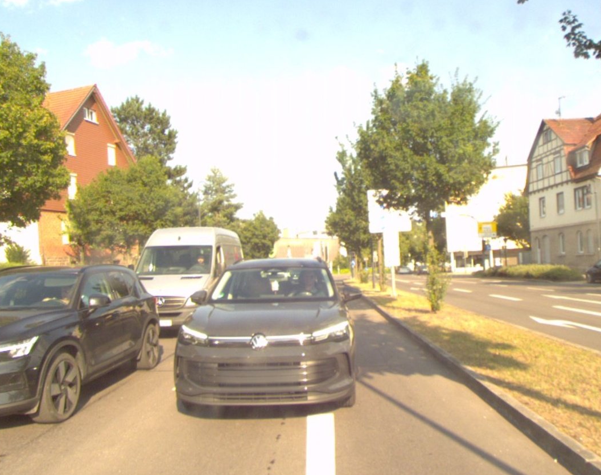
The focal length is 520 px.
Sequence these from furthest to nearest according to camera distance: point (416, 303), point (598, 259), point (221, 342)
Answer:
1. point (598, 259)
2. point (416, 303)
3. point (221, 342)

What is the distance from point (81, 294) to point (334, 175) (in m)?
18.9

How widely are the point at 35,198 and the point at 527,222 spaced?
45.0 m

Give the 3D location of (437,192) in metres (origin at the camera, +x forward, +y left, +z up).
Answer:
(12.19, -3.26, 1.05)

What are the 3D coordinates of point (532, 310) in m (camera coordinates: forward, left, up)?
(15.51, -7.15, -2.24)

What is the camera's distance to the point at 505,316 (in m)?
14.2

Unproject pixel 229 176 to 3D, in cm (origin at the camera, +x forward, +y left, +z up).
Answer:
(5333, 707, 606)

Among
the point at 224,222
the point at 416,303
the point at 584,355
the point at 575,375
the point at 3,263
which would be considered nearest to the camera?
the point at 575,375

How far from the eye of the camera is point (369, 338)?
36.8ft

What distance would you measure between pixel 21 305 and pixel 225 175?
4792 cm

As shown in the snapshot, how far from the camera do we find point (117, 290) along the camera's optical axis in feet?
24.1

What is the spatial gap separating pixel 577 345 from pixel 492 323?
8.94 ft

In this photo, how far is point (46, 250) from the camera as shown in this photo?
108 ft

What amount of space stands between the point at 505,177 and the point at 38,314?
73872 millimetres

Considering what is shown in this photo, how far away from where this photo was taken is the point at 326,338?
4785 mm

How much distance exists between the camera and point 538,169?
136 ft

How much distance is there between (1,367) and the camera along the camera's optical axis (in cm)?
470

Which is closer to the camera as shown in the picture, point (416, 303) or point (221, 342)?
point (221, 342)

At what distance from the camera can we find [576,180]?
115ft

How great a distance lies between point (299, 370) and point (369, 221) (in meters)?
21.6

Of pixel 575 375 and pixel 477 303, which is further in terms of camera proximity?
pixel 477 303

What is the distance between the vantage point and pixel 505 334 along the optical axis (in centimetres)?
1011

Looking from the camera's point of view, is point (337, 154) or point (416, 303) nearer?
point (416, 303)
